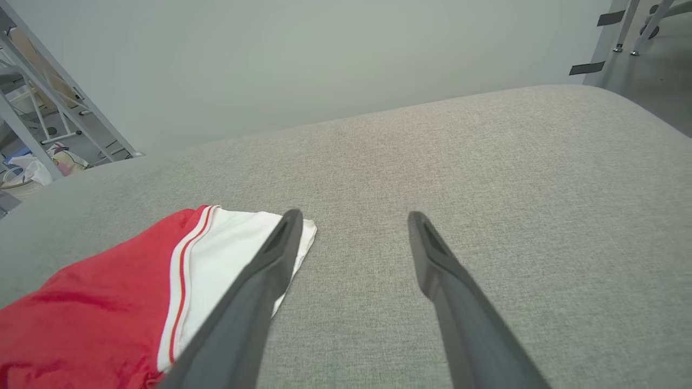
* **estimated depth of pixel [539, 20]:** 48.1 cm
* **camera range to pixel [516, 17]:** 48.1 cm
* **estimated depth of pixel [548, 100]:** 35.2 cm
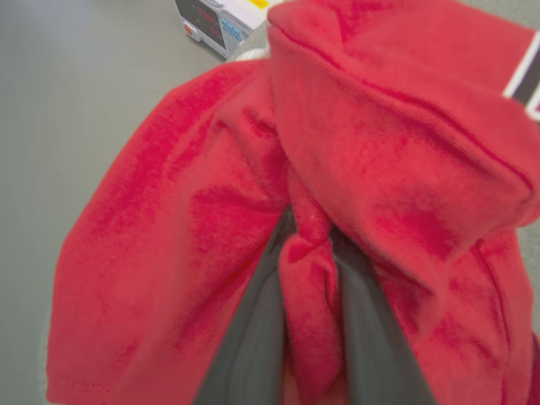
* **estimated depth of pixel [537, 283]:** 12.3 cm
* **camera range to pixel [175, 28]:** 75.5 cm
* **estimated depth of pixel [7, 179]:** 67.0 cm
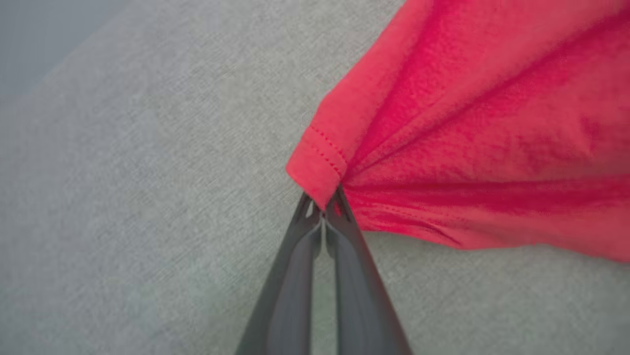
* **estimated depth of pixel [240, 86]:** 15.8 cm
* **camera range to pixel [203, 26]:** 18.0 cm
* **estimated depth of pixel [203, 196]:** 14.3 cm
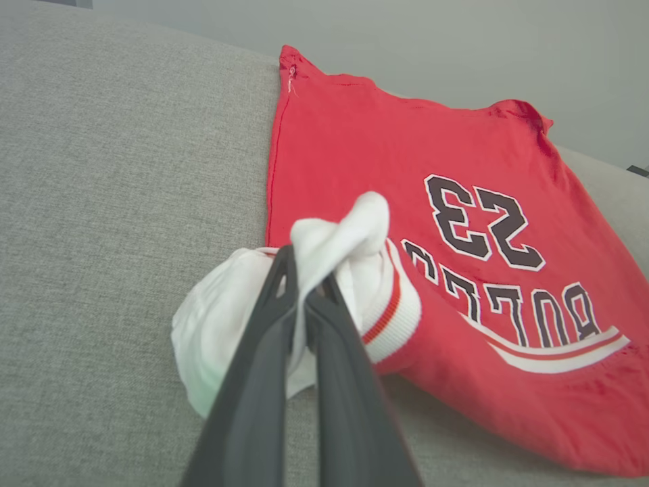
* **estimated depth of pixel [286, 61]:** 31.8 cm
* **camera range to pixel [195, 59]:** 29.1 cm
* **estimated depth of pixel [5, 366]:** 11.8 cm
